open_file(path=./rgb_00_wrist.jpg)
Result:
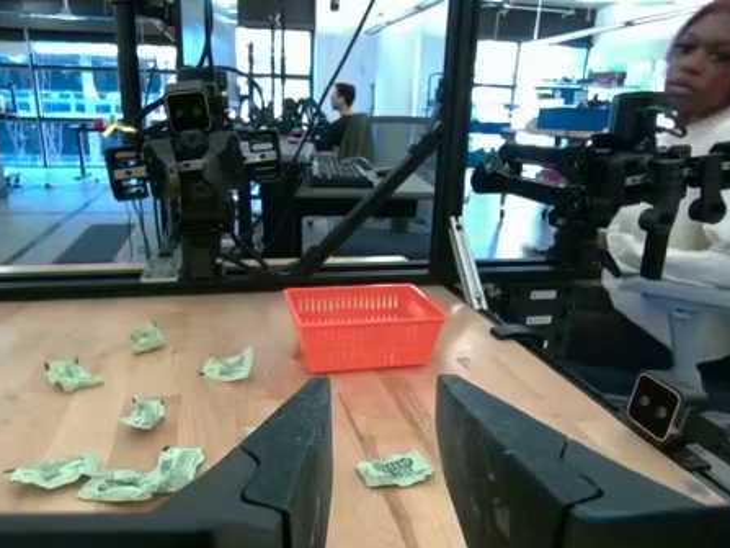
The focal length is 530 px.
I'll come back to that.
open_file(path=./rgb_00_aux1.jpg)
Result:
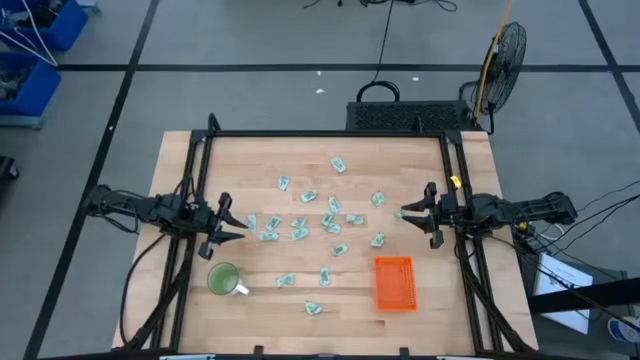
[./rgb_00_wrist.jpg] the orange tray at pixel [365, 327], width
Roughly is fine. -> 146 mm
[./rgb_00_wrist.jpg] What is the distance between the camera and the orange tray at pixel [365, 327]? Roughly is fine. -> 514 mm
